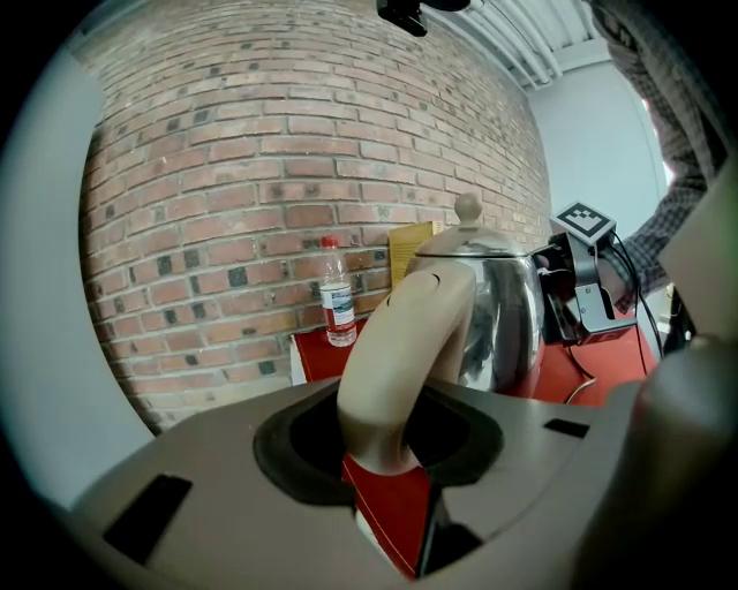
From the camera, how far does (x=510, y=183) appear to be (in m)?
0.692

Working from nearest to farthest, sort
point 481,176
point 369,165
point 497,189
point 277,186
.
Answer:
point 277,186 < point 369,165 < point 481,176 < point 497,189

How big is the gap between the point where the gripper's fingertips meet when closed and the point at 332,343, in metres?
0.267

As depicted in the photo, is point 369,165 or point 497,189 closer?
point 369,165

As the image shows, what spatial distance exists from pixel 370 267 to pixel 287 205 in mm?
249

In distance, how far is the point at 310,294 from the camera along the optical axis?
1.312ft

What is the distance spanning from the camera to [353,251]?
16.75 inches

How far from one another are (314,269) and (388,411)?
374 millimetres

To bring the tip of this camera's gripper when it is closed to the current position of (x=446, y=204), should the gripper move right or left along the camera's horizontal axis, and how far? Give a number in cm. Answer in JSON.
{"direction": "right", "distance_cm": 24.1}

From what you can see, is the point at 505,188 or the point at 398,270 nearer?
the point at 398,270

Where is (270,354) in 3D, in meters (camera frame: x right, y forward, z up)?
(-0.251, 0.381, -0.156)

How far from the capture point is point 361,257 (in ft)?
1.428

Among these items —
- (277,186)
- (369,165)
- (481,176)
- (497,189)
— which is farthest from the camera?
(497,189)

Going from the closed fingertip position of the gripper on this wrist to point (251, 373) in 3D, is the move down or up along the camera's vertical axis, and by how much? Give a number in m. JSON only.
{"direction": "down", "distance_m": 0.157}

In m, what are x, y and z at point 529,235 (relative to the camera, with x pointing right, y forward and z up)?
(1.021, 0.875, 0.362)

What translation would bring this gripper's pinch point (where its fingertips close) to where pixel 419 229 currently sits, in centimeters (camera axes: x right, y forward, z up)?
(8.9, 23.5, 18.1)

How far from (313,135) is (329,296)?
386mm

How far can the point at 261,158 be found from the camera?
11.37 inches

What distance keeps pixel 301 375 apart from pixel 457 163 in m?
0.792

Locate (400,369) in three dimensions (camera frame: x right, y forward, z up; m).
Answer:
(0.011, 0.062, -0.029)

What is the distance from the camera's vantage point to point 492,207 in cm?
64.4

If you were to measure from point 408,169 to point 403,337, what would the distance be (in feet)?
1.763

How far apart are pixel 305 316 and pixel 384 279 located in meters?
0.229

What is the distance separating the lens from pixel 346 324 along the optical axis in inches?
13.46

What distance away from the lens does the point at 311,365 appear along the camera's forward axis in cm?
29.5

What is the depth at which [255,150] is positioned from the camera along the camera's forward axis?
0.278 meters
